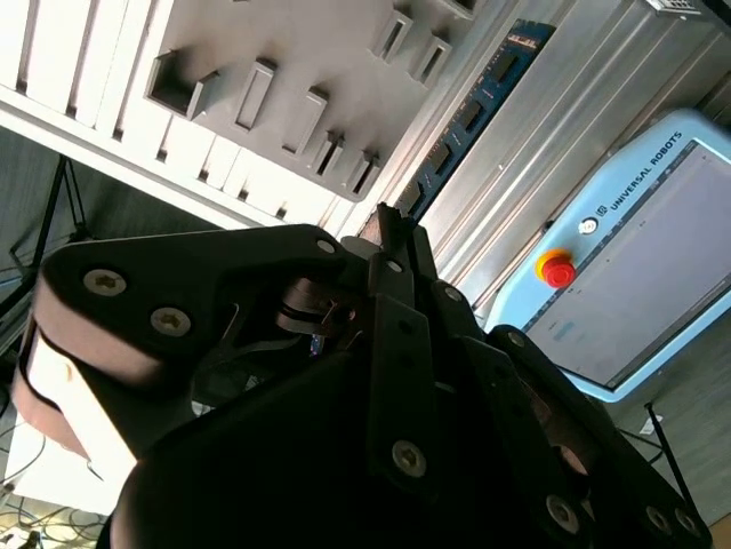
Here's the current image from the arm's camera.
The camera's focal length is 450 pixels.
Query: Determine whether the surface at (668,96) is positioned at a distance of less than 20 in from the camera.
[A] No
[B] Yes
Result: [B]
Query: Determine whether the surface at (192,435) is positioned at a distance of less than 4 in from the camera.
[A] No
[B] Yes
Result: [B]
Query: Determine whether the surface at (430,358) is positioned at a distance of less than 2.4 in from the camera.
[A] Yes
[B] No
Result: [B]
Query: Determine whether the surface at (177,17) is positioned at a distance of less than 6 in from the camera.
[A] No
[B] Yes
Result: [A]
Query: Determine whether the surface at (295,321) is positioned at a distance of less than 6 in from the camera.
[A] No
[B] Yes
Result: [B]
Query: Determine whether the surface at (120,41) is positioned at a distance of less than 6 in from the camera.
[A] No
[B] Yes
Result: [A]
